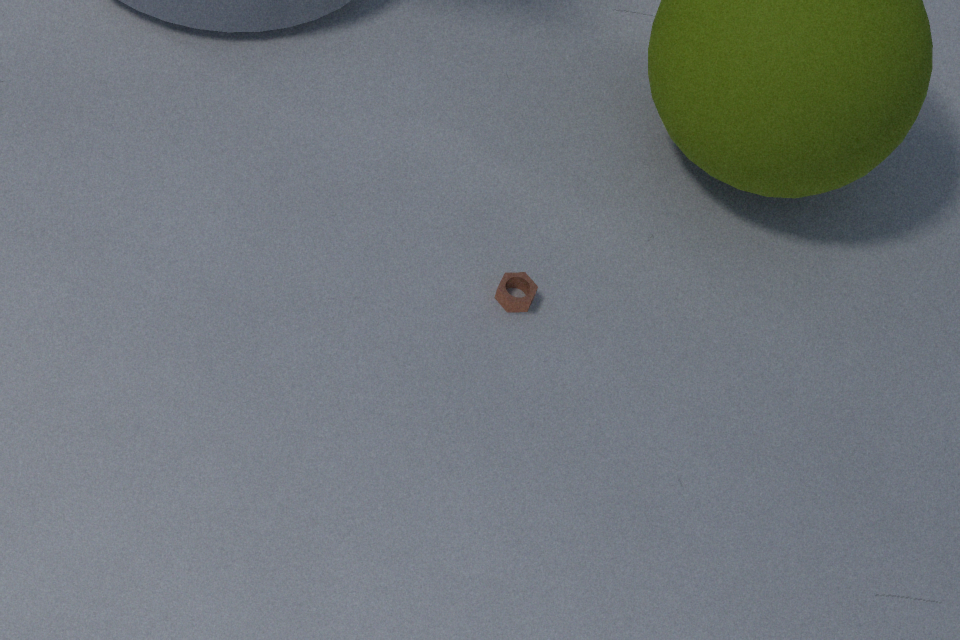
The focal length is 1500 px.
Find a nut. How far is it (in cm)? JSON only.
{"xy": [517, 283], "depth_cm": 40.1}
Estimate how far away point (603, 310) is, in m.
0.404
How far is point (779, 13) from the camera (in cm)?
38.2
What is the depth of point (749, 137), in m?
0.392
